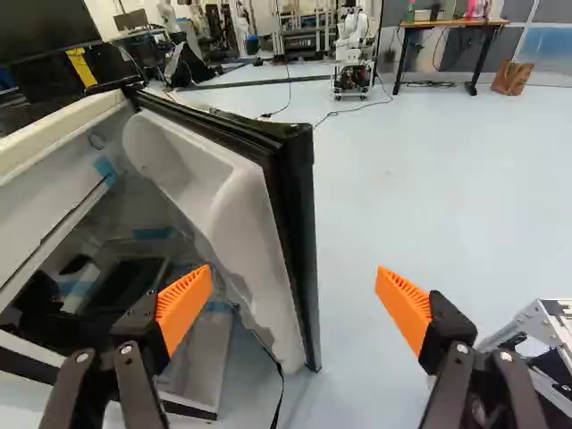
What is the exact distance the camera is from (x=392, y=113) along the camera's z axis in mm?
2345

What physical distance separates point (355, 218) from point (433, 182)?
645 mm

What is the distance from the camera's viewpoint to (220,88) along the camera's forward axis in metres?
3.988

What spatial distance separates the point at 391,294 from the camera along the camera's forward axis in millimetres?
155

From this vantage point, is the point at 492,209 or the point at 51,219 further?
the point at 492,209

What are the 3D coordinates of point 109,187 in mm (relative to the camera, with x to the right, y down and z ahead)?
(-410, -81, 463)

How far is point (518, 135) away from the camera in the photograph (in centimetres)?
176.5

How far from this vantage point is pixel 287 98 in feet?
10.112

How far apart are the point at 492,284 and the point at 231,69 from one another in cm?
646.7

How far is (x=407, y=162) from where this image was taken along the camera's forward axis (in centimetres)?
160.9

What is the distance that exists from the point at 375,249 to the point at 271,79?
4.260 metres

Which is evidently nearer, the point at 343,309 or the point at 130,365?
the point at 130,365

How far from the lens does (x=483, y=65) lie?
2627 millimetres

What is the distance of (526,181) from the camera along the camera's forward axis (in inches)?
52.51

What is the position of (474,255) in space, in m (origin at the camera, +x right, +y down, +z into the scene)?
(0.837, 0.145, 0.990)

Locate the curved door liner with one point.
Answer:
(237, 210)

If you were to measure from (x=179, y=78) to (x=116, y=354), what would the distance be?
558.4cm

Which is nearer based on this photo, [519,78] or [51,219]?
[51,219]
